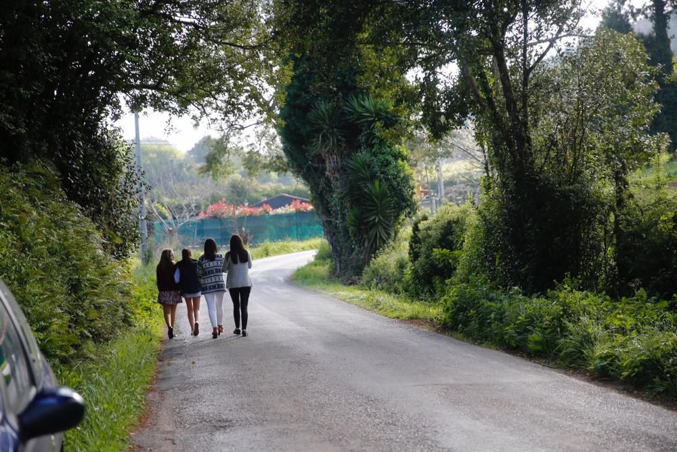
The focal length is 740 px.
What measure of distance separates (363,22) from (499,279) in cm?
595

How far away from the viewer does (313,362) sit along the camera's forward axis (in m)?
10.5

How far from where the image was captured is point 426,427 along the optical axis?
665 centimetres

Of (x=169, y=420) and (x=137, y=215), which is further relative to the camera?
(x=137, y=215)

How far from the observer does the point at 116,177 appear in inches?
646

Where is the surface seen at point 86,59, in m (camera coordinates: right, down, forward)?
(-4.83, -3.19, 14.10)

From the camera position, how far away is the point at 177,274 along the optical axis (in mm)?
14188

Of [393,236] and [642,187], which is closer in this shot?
[642,187]

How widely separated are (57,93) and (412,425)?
1052 centimetres

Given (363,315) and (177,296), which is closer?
(177,296)

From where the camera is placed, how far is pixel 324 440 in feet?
20.9

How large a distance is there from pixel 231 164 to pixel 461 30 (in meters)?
29.5

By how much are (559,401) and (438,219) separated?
13.8 meters

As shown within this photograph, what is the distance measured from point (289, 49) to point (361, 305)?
284 inches

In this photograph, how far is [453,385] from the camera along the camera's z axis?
8.59 meters

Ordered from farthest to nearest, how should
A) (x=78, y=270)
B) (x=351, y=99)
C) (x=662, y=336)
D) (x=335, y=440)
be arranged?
(x=351, y=99) → (x=78, y=270) → (x=662, y=336) → (x=335, y=440)

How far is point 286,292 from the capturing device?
82.8 ft

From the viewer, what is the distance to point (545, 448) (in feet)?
19.4

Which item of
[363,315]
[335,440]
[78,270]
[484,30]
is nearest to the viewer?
[335,440]

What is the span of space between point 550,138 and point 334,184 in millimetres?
14593

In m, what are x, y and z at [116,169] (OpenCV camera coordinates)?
(-4.93, -1.26, 16.31)

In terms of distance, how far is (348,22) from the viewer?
1458cm

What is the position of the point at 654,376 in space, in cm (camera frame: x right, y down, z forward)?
(366, 174, 852)
